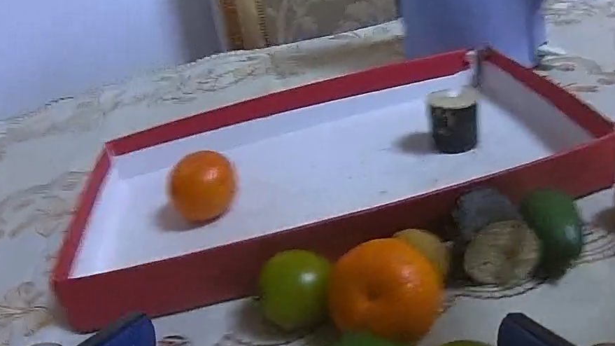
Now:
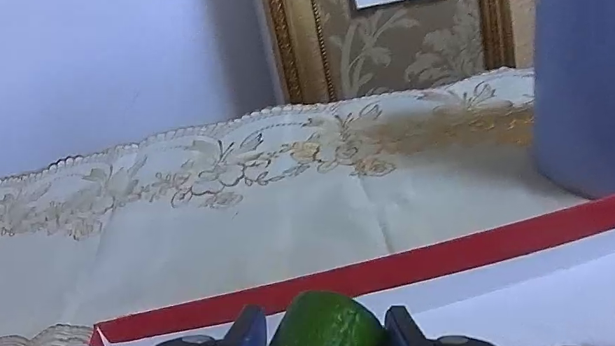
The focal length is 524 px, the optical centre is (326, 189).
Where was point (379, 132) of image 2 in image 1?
[298, 58]
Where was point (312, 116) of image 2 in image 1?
[250, 55]
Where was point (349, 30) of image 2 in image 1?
[283, 3]
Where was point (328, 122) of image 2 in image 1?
[262, 57]
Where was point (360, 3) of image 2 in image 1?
out of view
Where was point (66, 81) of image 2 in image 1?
[49, 52]
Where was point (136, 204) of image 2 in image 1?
[121, 111]
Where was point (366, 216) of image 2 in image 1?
hidden
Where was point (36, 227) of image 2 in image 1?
[42, 136]
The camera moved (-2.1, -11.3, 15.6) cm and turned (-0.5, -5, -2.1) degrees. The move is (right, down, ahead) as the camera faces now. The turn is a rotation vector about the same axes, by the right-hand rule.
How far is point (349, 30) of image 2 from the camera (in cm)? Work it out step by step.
Match in image 1: (283, 3)
Lens distortion: too large to triangulate
Depth ≈ 77.4 cm
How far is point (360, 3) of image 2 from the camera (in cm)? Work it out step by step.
Match in image 1: out of view, so can't triangulate
Depth ≈ 75.4 cm
